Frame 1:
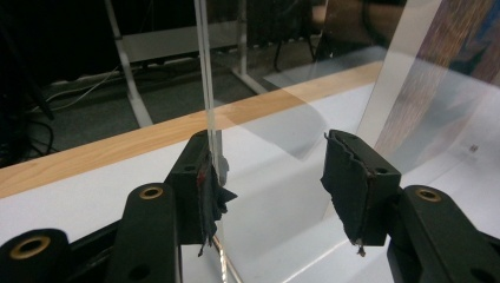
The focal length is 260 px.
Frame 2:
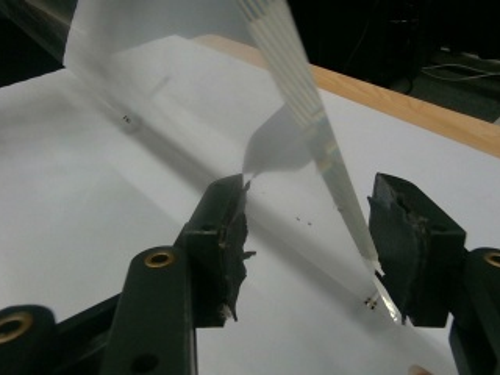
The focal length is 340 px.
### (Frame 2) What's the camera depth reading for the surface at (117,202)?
Approx. 0.293 metres.

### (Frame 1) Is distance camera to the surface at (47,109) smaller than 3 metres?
Yes.

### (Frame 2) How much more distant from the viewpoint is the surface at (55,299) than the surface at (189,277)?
Approx. 0.160 metres.

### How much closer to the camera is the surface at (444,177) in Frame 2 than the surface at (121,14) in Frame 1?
1.226 metres.

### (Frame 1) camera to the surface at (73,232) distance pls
Approx. 0.217 metres.

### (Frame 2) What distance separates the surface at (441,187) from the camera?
Approx. 0.263 metres.

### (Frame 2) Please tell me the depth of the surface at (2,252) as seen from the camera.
Approx. 0.264 metres.

